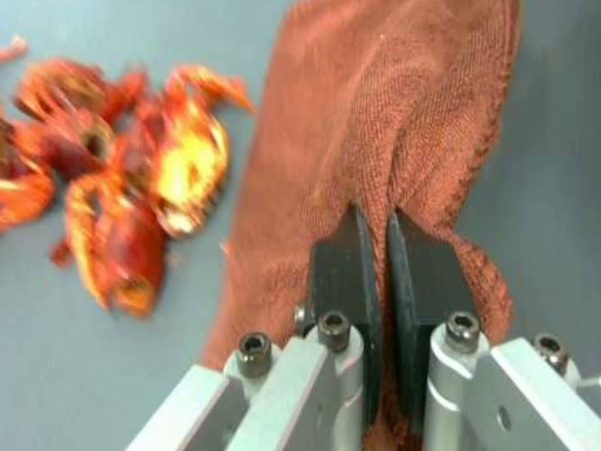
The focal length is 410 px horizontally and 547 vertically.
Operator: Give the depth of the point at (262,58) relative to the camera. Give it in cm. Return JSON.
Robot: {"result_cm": 22.8}
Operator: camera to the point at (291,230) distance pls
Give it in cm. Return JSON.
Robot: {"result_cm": 15.7}
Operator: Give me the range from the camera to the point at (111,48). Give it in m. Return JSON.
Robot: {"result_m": 0.271}
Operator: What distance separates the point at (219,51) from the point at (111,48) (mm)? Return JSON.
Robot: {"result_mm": 80}
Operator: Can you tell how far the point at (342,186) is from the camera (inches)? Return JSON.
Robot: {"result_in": 5.6}
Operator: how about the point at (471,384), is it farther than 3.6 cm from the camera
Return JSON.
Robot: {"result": true}
